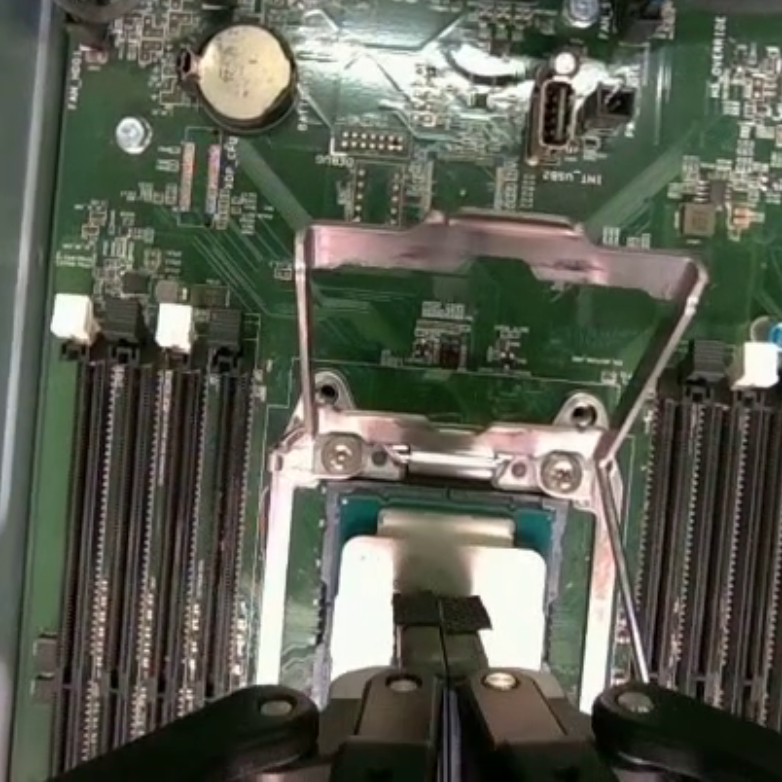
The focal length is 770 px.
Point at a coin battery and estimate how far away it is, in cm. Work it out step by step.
Pixel: (248, 71)
Opposite edges: (221, 28), (270, 126)
Apparent size = √((270 - 221)² + (126 - 28)²) = 110 px
Physical size ≈ 2.2 cm
Distance = focal length × physical size / apparent size = 770 × 2.2 / 110 = 15.4 cm
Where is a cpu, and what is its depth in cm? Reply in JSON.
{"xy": [442, 545], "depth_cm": 16.0}
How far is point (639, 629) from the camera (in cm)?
16.6
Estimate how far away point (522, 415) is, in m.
0.167
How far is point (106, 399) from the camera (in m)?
0.164
